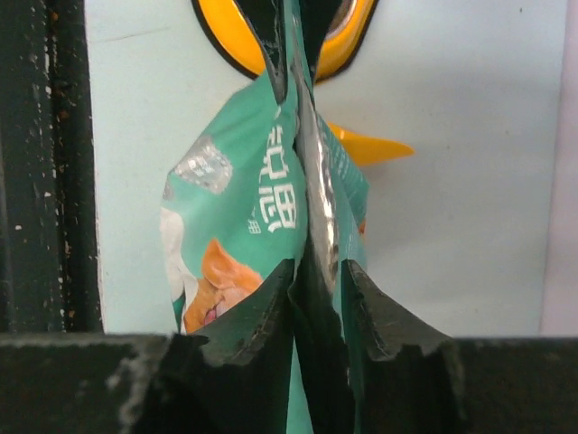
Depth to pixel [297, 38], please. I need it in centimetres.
Roughly 12.1 cm
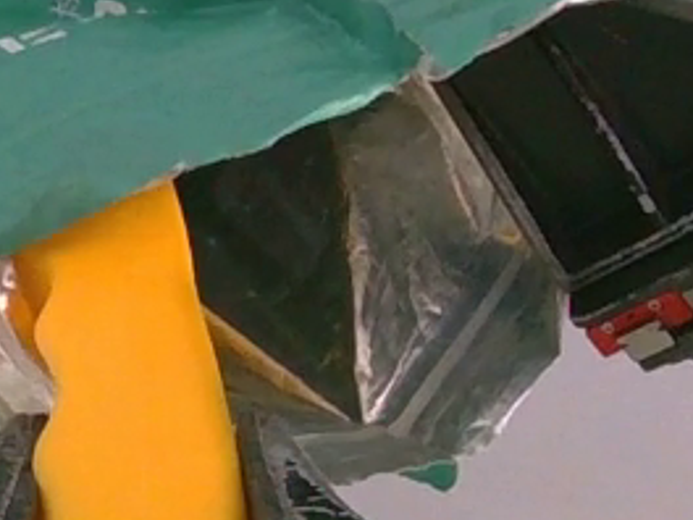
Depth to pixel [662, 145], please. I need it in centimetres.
Roughly 23.5 cm
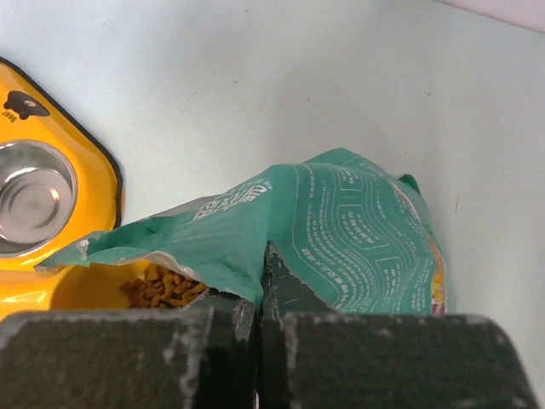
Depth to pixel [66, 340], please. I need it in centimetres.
Roughly 3.2 cm
